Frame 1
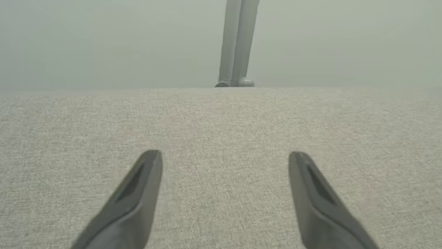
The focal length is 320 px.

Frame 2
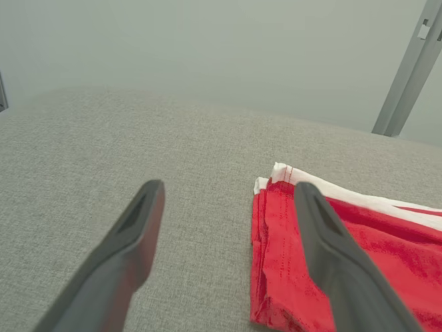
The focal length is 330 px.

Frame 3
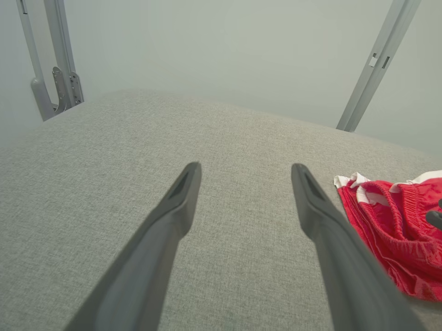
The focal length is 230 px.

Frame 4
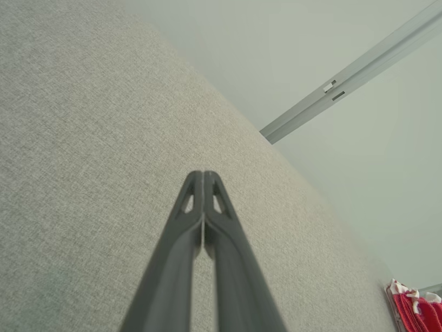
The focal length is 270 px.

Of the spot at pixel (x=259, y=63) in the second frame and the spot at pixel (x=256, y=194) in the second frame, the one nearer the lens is the spot at pixel (x=256, y=194) in the second frame.
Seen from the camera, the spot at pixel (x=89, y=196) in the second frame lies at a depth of 270 mm.
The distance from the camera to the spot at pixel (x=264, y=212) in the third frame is 239 mm.
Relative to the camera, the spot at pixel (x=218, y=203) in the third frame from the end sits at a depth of 280 mm.
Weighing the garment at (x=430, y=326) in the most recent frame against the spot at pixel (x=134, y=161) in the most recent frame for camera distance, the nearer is the spot at pixel (x=134, y=161) in the most recent frame.
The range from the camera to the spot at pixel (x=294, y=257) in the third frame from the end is 225 mm.
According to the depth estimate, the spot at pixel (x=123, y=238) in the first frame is 72 mm from the camera.
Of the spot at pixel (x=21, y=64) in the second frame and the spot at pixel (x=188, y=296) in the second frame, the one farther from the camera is the spot at pixel (x=21, y=64) in the second frame.
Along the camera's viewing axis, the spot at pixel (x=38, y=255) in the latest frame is 135 mm out.
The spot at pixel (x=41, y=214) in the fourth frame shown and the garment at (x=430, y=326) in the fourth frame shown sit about 572 mm from each other.
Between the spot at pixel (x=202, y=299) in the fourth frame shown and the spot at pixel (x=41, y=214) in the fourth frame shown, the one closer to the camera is the spot at pixel (x=41, y=214) in the fourth frame shown.
